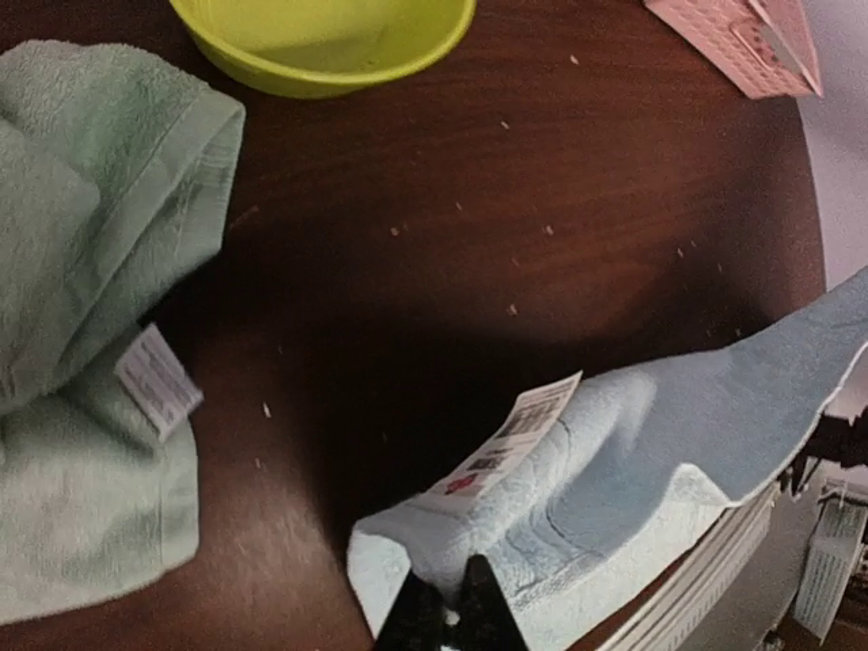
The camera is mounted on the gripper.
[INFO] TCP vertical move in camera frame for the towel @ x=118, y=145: up
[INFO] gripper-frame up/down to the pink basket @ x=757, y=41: up: 200mm
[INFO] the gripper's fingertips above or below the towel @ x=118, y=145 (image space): below
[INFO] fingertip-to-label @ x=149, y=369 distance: 113mm
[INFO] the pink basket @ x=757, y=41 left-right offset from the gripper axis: right: 246mm
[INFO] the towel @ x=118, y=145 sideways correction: left: 109mm
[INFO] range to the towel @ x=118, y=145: 115mm
